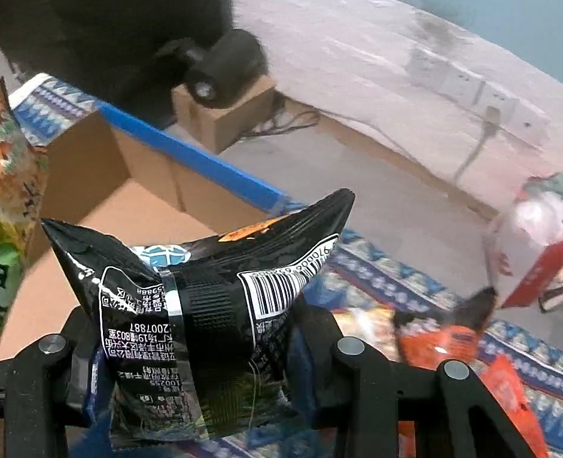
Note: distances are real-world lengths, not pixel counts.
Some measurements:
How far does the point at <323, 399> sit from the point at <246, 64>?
920 millimeters
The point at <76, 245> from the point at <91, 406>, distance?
Around 43 millimeters.
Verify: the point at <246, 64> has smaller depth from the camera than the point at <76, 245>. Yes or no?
no
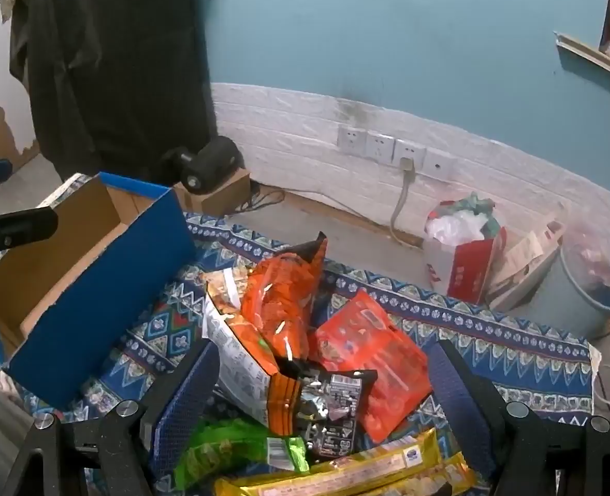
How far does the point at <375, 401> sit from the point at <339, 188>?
802 millimeters
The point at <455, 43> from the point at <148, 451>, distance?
Around 812 millimeters.
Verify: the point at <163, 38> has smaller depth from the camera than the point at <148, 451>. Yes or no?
no
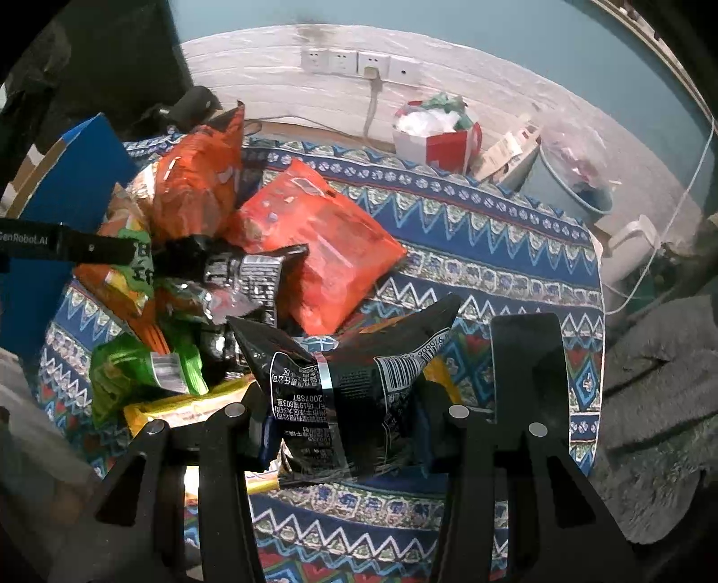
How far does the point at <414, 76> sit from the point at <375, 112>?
180 millimeters
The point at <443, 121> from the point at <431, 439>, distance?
Around 649 millimeters.
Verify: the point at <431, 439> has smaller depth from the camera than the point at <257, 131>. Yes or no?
yes
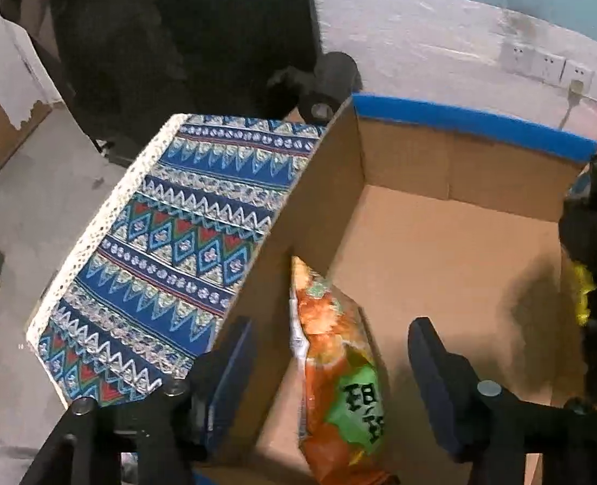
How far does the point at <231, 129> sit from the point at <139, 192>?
149 millimeters
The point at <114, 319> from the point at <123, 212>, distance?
Around 148 millimeters.
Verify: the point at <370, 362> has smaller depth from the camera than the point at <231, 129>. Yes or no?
yes
